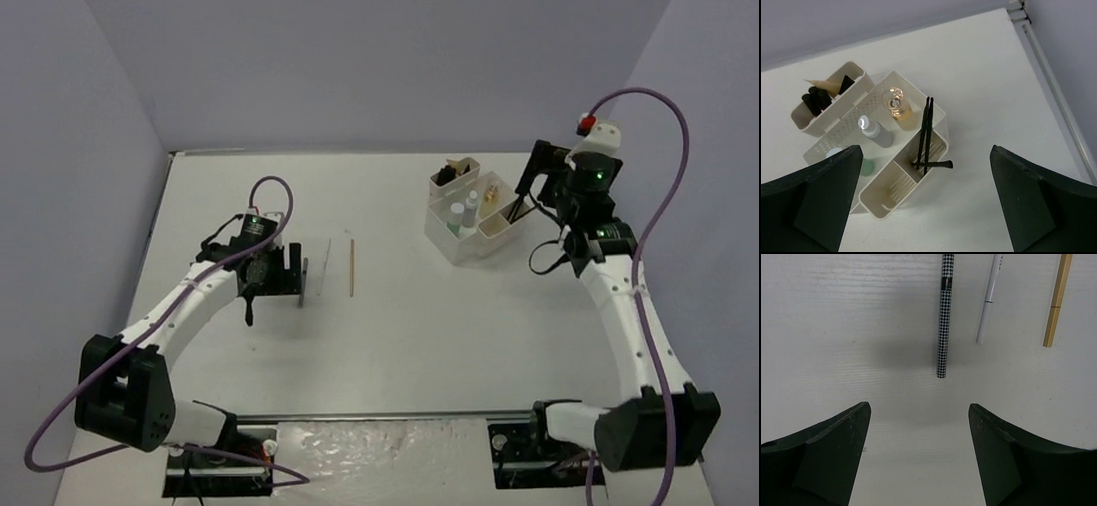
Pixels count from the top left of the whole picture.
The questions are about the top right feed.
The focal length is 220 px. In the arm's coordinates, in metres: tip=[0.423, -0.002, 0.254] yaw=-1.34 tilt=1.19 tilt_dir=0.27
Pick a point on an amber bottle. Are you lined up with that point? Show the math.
Amber bottle: at (896, 103)
Going straight down, the gripper lands at: (936, 168)
Gap right in the image ≈ -0.063 m
Gap up in the image ≈ 0.103 m
Image right, in the arm's axes = (cos(yaw), sin(yaw)) = (cos(-1.34), sin(-1.34)) = (0.229, -0.973)
Image up, in the arm's axes = (-sin(yaw), cos(yaw)) = (0.973, 0.229)
Move = gap right × image right + gap up × image up = -0.063 × (0.229, -0.973) + 0.103 × (0.973, 0.229) = (0.086, 0.085) m
Target = tip + move = (0.423, -0.002) + (0.086, 0.085) = (0.509, 0.083) m
Distance to move = √(0.086² + 0.085²) = 0.121 m
Lined up (within 0.02 m)? 0.121 ≥ 0.02, so no
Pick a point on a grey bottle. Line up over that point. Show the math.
Grey bottle: at (873, 130)
Going straight down, the gripper lands at: (936, 168)
Gap right in the image ≈ -0.101 m
Gap up in the image ≈ 0.066 m
Image right, in the arm's axes = (cos(yaw), sin(yaw)) = (cos(-1.34), sin(-1.34)) = (0.229, -0.973)
Image up, in the arm's axes = (-sin(yaw), cos(yaw)) = (0.973, 0.229)
Move = gap right × image right + gap up × image up = -0.101 × (0.229, -0.973) + 0.066 × (0.973, 0.229) = (0.041, 0.113) m
Target = tip + move = (0.423, -0.002) + (0.041, 0.113) = (0.464, 0.111) m
Distance to move = √(0.041² + 0.113²) = 0.120 m
Already lined up (within 0.02 m)? 0.120 ≥ 0.02, so no
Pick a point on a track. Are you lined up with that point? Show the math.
Track: at (1052, 81)
Going straight down, the gripper lands at: (936, 168)
Gap right in the image ≈ 0.229 m
Gap up in the image ≈ 0.192 m
Image right, in the arm's axes = (cos(yaw), sin(yaw)) = (cos(-1.34), sin(-1.34)) = (0.229, -0.973)
Image up, in the arm's axes = (-sin(yaw), cos(yaw)) = (0.973, 0.229)
Move = gap right × image right + gap up × image up = 0.229 × (0.229, -0.973) + 0.192 × (0.973, 0.229) = (0.239, -0.179) m
Target = tip + move = (0.423, -0.002) + (0.239, -0.179) = (0.662, -0.181) m
Distance to move = √(0.239² + (-0.179)²) = 0.299 m
Lined up (within 0.02 m)? 0.299 ≥ 0.02, so no
